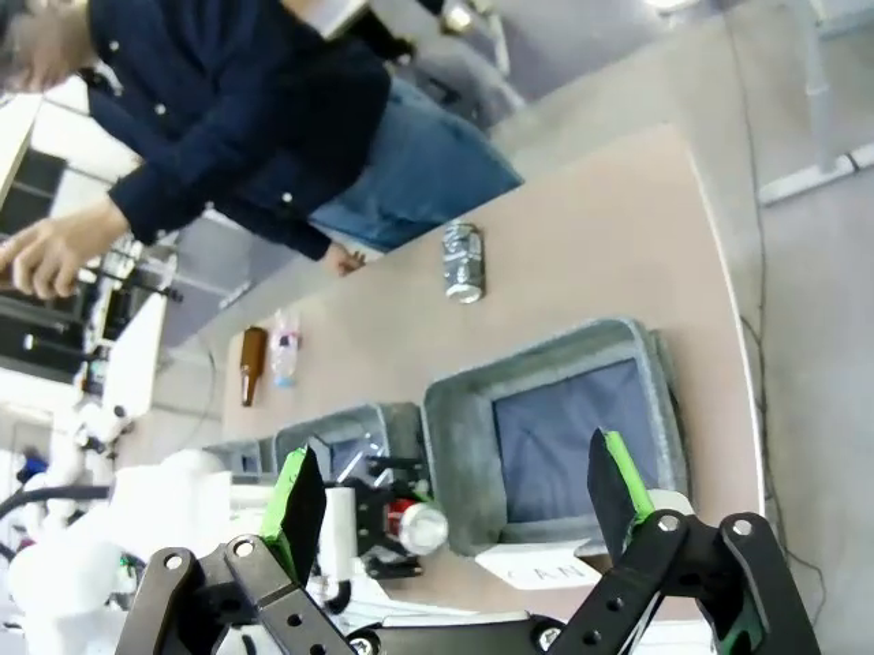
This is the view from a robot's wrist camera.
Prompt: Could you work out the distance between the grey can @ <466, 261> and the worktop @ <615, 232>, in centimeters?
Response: 21.8

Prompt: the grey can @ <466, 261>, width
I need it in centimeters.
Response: 6.1

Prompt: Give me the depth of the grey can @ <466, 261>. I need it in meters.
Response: 0.713

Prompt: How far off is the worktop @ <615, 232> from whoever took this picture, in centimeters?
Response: 59.7

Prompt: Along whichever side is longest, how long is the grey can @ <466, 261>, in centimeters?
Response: 12.1

